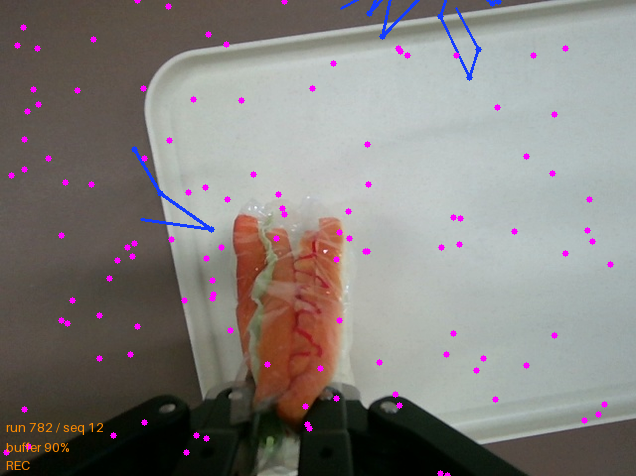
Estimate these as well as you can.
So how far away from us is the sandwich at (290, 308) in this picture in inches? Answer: 5.0
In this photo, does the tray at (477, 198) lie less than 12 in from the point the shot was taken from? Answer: yep
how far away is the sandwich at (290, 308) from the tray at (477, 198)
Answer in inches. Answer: 6.5
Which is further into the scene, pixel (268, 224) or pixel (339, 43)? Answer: pixel (339, 43)
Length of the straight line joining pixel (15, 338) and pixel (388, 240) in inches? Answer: 9.5
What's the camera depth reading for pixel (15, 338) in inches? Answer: 9.5
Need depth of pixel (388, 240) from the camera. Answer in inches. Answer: 9.5
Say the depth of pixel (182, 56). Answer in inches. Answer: 8.5
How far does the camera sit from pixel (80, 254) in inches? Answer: 9.3
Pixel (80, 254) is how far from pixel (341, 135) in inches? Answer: 6.9
